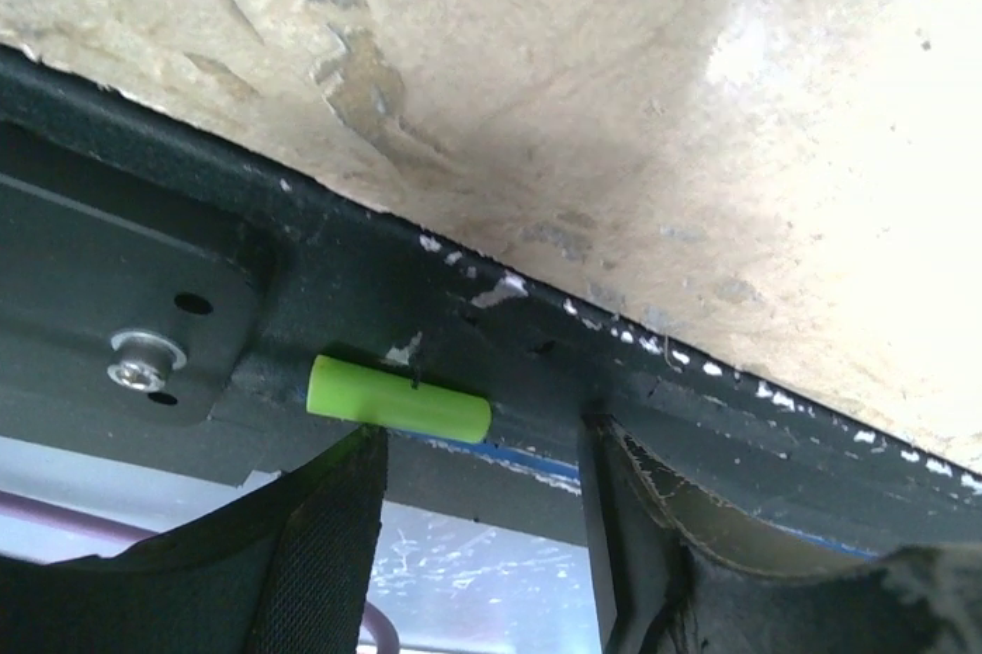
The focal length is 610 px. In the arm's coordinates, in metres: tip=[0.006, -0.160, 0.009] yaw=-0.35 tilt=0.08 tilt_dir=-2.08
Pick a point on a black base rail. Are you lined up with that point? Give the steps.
Black base rail: at (89, 247)
Where the gripper would land: (492, 421)
Error right in the image ≈ -0.066 m
Error up in the image ≈ 0.060 m
Image right, in the arm's axes = (cos(yaw), sin(yaw)) = (cos(-0.35), sin(-0.35)) = (0.939, -0.343)
Image up, in the arm's axes = (-sin(yaw), cos(yaw)) = (0.343, 0.939)
Move = error right · image right + error up · image up = -0.066 · (0.939, -0.343) + 0.060 · (0.343, 0.939) = (-0.041, 0.079) m
Target = tip + move = (0.006, -0.160) + (-0.041, 0.079) = (-0.035, -0.081) m
Length of the move = √((-0.041)² + 0.079²) = 0.089 m
Lined up (within 0.02 m)? 0.089 ≥ 0.02, so no
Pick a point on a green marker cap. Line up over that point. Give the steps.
Green marker cap: at (399, 397)
Where the gripper would land: (492, 421)
Error right in the image ≈ -0.020 m
Error up in the image ≈ 0.014 m
Image right, in the arm's axes = (cos(yaw), sin(yaw)) = (cos(-0.35), sin(-0.35)) = (0.939, -0.343)
Image up, in the arm's axes = (-sin(yaw), cos(yaw)) = (0.343, 0.939)
Move = error right · image right + error up · image up = -0.020 · (0.939, -0.343) + 0.014 · (0.343, 0.939) = (-0.014, 0.020) m
Target = tip + move = (0.006, -0.160) + (-0.014, 0.020) = (-0.008, -0.140) m
Length of the move = √((-0.014)² + 0.020²) = 0.024 m
Lined up already (within 0.02 m)? 0.024 ≥ 0.02, so no
